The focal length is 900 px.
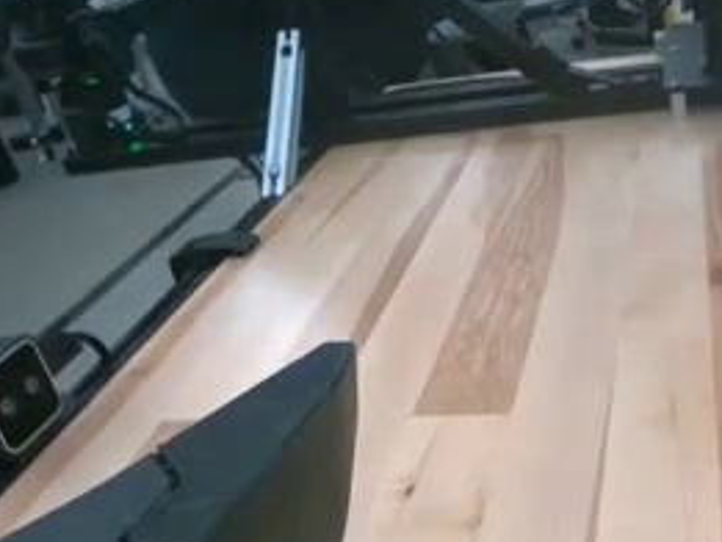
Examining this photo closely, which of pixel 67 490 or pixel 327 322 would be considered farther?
pixel 327 322

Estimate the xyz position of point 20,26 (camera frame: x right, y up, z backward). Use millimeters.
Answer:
(-299, 218, -823)

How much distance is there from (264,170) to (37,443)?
37.1 centimetres

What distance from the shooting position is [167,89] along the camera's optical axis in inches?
36.35

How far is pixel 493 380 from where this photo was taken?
421mm

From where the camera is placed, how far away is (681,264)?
1.553 ft

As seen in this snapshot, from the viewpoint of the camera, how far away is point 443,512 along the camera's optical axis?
34.9cm

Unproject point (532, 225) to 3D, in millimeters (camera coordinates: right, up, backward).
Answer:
(110, 29, -563)

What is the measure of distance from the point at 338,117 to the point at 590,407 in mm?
486

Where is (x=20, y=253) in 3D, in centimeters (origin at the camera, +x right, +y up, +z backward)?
(-105.3, 6.2, -295.0)

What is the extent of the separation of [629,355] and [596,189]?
0.668 feet

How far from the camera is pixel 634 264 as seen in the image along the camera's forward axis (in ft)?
1.594

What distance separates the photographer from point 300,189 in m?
0.728

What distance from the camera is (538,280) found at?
0.496 metres

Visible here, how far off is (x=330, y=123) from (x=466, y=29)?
154 mm

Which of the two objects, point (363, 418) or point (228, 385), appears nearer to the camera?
point (363, 418)

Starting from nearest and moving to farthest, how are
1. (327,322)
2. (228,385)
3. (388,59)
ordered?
(228,385) → (327,322) → (388,59)

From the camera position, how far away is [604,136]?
68.1cm

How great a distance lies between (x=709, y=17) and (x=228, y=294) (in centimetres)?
42.2

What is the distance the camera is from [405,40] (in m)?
0.800

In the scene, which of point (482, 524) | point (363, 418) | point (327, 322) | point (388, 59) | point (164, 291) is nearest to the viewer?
point (482, 524)

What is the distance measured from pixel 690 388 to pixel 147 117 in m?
0.677
